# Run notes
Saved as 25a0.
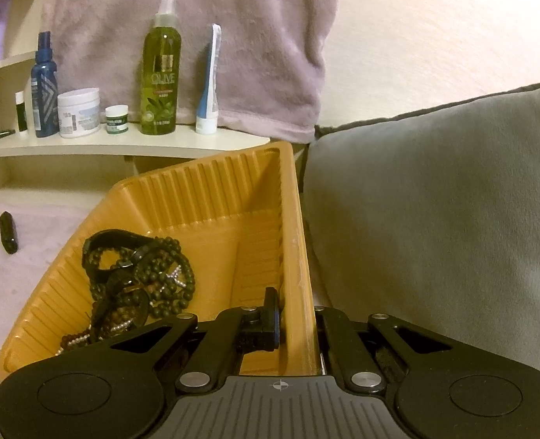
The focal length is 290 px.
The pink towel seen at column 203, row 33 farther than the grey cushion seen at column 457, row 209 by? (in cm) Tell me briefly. 14.5 cm behind.
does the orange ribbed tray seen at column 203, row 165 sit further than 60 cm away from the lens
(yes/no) No.
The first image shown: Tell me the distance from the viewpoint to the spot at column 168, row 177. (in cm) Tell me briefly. I'd estimate 30.2 cm.
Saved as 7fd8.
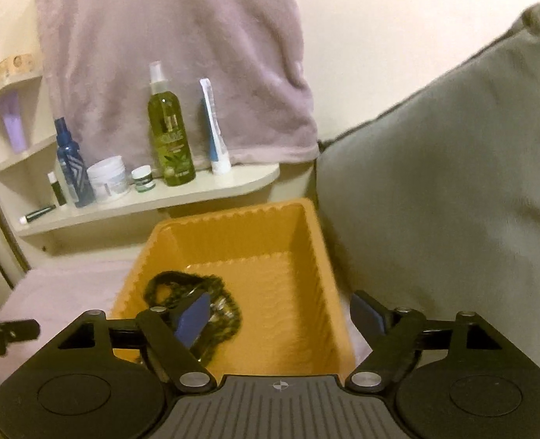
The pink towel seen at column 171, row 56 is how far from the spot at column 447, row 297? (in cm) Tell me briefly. 42.7 cm or so.
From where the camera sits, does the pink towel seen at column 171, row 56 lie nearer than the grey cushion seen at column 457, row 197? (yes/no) No.
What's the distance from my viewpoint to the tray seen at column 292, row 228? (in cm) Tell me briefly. It's 37.0 cm away.
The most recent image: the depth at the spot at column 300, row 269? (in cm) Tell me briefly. I'd estimate 32.8 cm.
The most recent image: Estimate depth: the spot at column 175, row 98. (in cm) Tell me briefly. Around 35.7 cm.
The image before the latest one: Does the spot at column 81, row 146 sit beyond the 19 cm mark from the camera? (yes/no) Yes.
